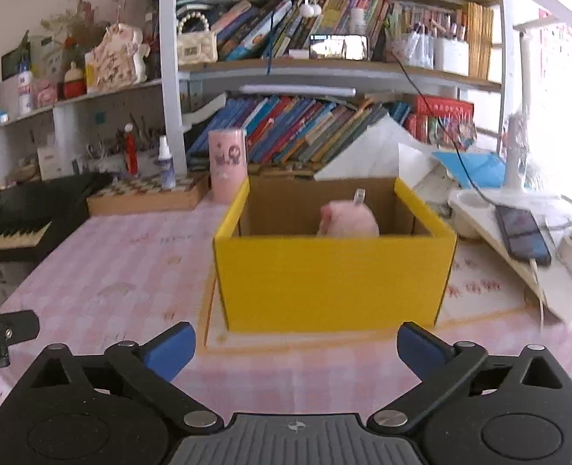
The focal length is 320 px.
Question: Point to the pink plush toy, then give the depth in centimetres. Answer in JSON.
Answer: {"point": [349, 222], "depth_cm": 39.9}

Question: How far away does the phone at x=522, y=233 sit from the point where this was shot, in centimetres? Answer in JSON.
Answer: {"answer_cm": 40.3}

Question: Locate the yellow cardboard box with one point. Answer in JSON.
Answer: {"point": [332, 281]}

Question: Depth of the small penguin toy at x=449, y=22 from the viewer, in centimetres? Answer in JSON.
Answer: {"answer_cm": null}

